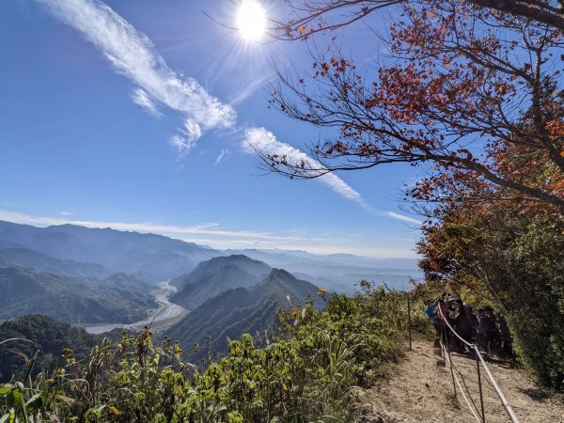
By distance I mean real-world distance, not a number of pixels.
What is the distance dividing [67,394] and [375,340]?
5384mm

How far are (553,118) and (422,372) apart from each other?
6.57 meters

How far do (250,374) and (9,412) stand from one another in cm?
248

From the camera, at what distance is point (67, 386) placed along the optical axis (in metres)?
3.79

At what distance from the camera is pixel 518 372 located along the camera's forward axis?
745 cm

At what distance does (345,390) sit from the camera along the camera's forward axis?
15.8 ft

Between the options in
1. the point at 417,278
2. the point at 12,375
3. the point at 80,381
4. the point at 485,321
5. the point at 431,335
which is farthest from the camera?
the point at 417,278

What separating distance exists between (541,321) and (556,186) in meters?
4.29

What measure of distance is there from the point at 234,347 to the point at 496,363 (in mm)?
8058

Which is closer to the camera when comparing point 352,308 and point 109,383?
point 109,383

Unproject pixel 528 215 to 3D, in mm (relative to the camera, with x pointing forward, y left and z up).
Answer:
(9062, -7143, -122)

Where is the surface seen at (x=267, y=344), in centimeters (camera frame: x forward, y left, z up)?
(512, 24, -218)

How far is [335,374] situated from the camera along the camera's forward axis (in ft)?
15.2

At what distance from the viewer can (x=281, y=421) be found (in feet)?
12.8

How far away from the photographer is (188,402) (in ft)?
9.70

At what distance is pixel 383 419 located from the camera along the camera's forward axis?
14.0 ft

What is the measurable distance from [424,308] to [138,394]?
12.6 metres

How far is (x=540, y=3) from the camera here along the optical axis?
158 inches

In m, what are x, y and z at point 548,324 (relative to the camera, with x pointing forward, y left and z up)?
(5.75, -4.90, -2.08)

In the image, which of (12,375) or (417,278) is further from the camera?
(417,278)

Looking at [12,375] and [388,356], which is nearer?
[12,375]

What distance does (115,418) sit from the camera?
3219mm

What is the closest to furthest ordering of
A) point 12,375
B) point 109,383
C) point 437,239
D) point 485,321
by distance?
point 12,375, point 109,383, point 485,321, point 437,239
